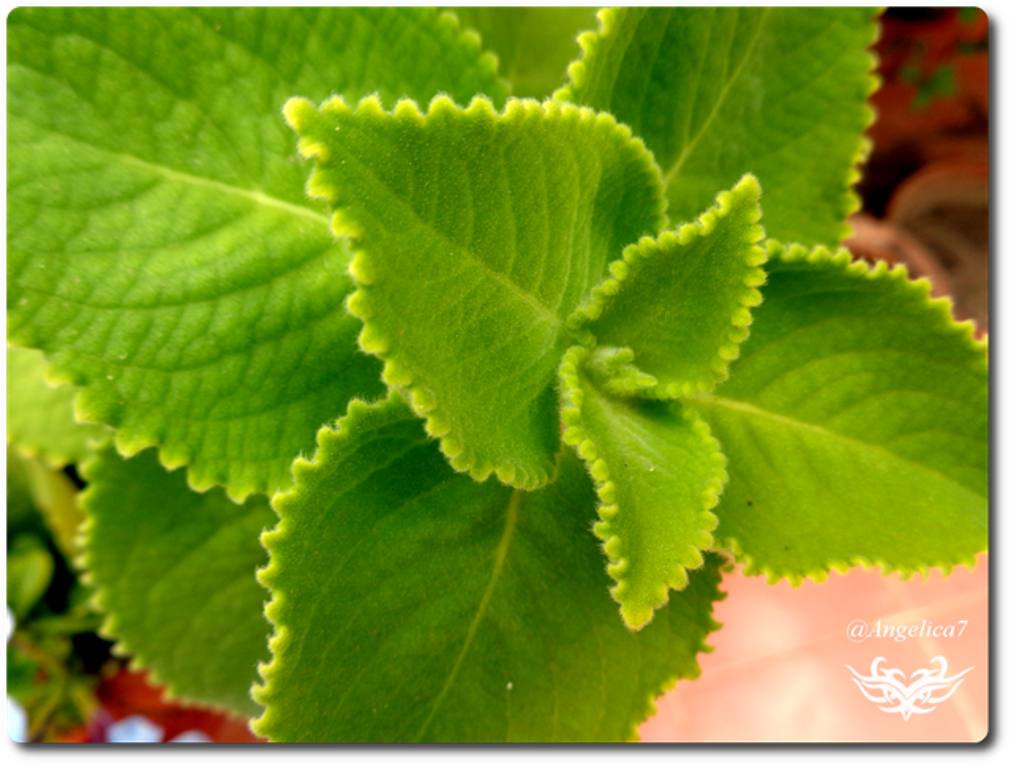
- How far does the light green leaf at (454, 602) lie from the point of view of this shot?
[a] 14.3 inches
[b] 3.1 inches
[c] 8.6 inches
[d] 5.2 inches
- d
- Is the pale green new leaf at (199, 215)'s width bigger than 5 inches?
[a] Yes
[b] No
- b
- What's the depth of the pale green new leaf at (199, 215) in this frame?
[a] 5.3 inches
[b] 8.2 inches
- a
